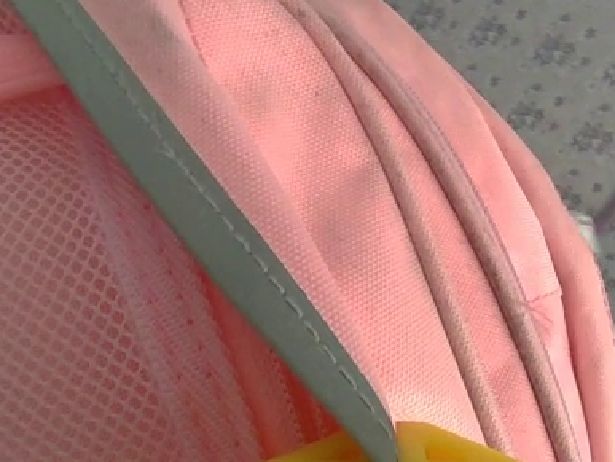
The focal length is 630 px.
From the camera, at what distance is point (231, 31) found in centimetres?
11.5

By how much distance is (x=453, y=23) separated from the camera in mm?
767

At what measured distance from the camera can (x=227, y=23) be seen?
115 mm

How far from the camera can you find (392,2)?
802mm

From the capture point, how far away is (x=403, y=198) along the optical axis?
0.12 meters

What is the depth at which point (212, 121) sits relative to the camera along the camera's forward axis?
100 mm

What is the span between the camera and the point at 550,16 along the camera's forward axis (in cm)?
70.0

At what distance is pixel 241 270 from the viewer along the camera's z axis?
0.08 m

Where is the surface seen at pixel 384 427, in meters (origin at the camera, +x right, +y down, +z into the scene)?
(0.009, 0.023, 0.072)

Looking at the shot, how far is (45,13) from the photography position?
0.307 feet
